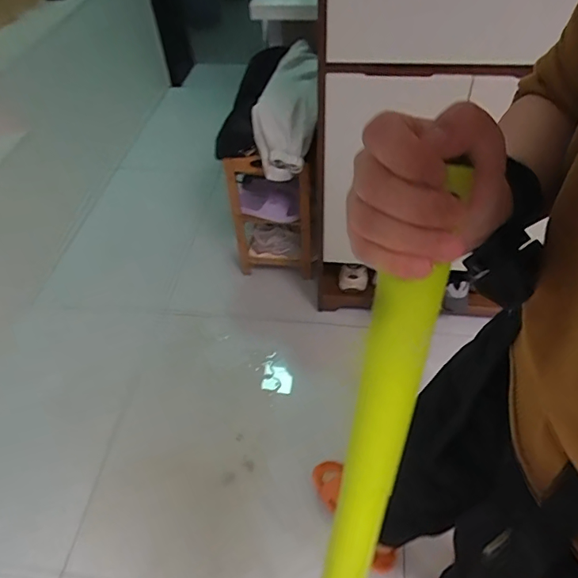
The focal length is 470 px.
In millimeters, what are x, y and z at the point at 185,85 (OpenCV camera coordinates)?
(-559, -1099, 2542)

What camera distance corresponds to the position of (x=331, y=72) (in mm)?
986

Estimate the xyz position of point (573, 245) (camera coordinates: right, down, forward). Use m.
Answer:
(0.173, -0.027, 0.286)

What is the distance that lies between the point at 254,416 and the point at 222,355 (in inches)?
9.03

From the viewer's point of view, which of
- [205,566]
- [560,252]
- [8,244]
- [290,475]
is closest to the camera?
[560,252]

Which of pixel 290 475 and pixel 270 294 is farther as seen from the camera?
pixel 270 294

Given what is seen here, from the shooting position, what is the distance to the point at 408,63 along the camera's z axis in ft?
2.990

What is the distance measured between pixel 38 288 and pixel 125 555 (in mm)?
929

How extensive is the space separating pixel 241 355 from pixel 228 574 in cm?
57.5

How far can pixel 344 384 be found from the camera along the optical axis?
1.346m

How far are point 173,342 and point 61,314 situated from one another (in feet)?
1.591

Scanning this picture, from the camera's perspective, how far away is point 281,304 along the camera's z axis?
1.538 meters

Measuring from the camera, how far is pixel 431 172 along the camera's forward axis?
21.9 centimetres

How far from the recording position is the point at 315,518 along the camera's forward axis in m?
1.166

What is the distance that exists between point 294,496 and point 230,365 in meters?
0.417

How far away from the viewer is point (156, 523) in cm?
115.7

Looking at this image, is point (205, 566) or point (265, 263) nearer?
point (205, 566)

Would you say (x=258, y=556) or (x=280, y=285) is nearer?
(x=258, y=556)

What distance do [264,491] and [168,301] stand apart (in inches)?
26.62

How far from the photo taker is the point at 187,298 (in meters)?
1.555

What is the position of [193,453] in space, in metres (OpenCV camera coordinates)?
(-0.255, 0.439, 1.256)

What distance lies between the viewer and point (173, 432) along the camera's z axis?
4.159 ft

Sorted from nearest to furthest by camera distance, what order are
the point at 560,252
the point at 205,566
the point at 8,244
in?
the point at 560,252 → the point at 205,566 → the point at 8,244
